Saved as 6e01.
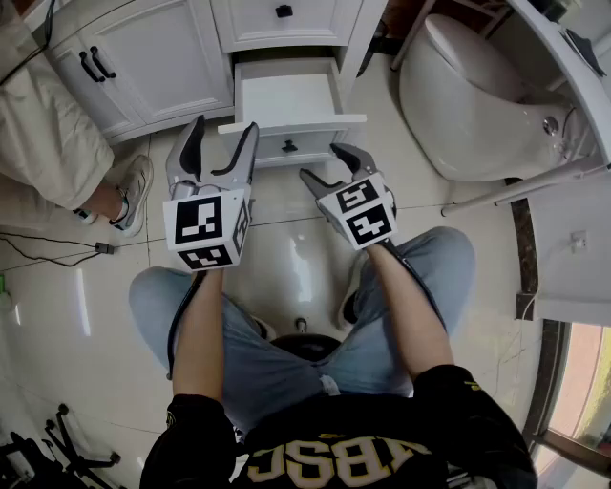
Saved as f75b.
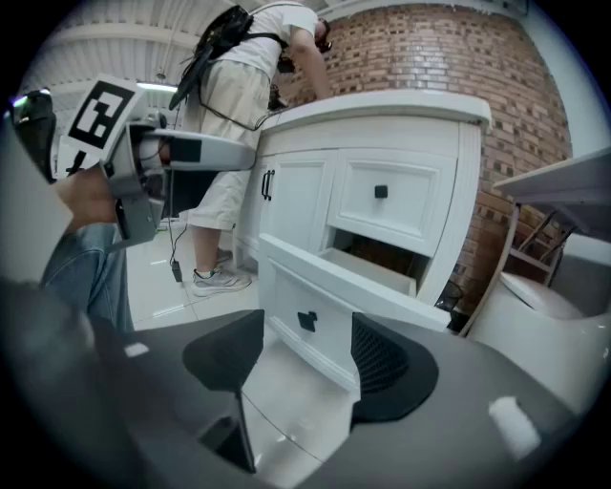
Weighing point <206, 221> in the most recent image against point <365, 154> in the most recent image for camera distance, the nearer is point <365, 154> in the most recent image.
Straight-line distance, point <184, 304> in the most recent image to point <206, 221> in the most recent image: 41.0 cm.
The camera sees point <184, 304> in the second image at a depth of 51.1 cm.
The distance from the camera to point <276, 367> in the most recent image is 37.7 cm.
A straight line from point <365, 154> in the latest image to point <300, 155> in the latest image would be 22.5 cm long.
